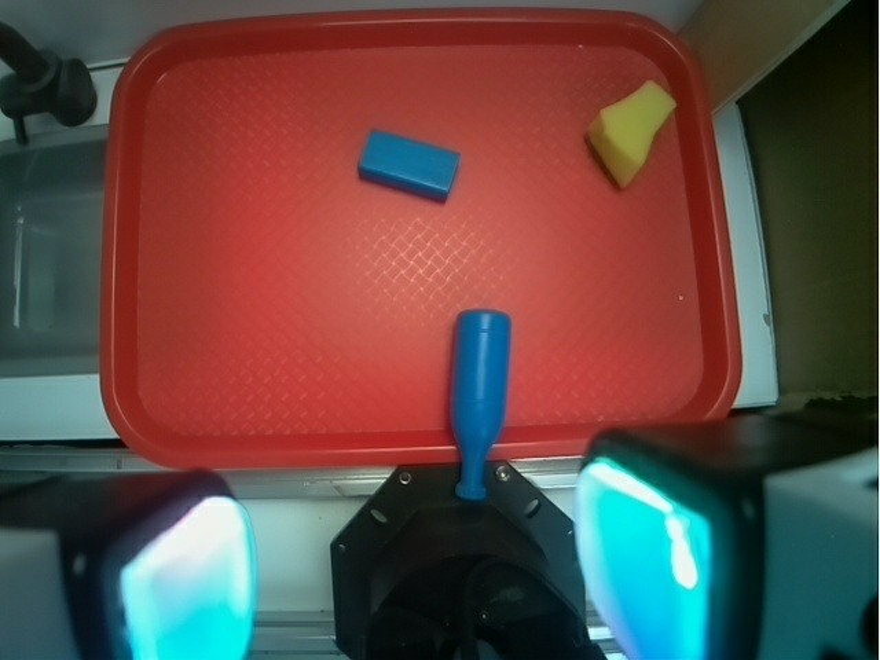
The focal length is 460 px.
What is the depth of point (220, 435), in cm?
28.5
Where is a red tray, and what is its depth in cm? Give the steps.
Pixel: (275, 398)
Edge pixels: (104, 247), (726, 228)
Size in the image = √((726 - 104)² + (247 - 228)²) = 622 px
Real size ≈ 40.6 cm
Distance from the camera = focal length · real size / size in the image = 460 · 40.6 / 622 = 30.0 cm
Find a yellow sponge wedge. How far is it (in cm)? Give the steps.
Pixel: (633, 129)
Edge pixels: (602, 165), (659, 86)
Size in the image = √((659 - 602)² + (165 - 86)²) = 97 px
Real size ≈ 6.4 cm
Distance from the camera = focal length · real size / size in the image = 460 · 6.4 / 97 = 30.4 cm
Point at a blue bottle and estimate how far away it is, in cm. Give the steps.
Pixel: (479, 392)
Edge pixels: (470, 500), (485, 309)
Size in the image = √((485 - 470)² + (500 - 309)²) = 192 px
Real size ≈ 11.0 cm
Distance from the camera = focal length · real size / size in the image = 460 · 11.0 / 192 = 26.4 cm
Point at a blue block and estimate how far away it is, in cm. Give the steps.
Pixel: (410, 164)
Edge pixels: (362, 151), (454, 178)
Size in the image = √((454 - 362)² + (178 - 151)²) = 96 px
Real size ≈ 6.2 cm
Distance from the camera = focal length · real size / size in the image = 460 · 6.2 / 96 = 29.7 cm
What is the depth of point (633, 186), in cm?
30.1
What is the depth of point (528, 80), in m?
0.31
